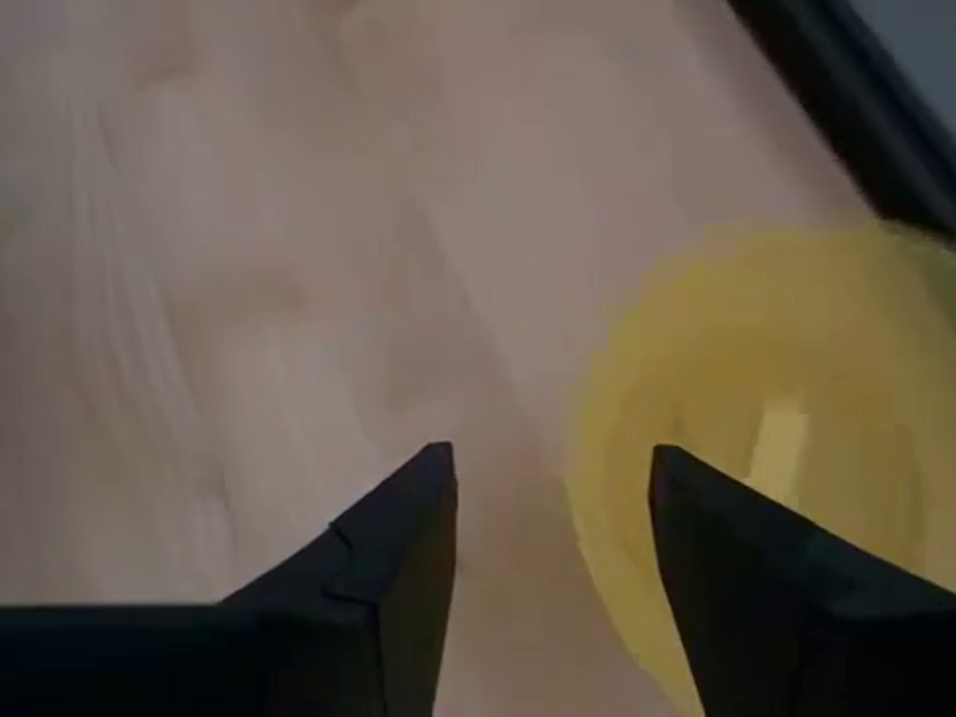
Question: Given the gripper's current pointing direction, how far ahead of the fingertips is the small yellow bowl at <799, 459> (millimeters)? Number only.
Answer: 63

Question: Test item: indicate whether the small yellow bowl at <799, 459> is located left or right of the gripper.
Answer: right

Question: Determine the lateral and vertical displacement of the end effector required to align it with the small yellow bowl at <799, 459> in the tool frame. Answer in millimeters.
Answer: 77 right, 33 down

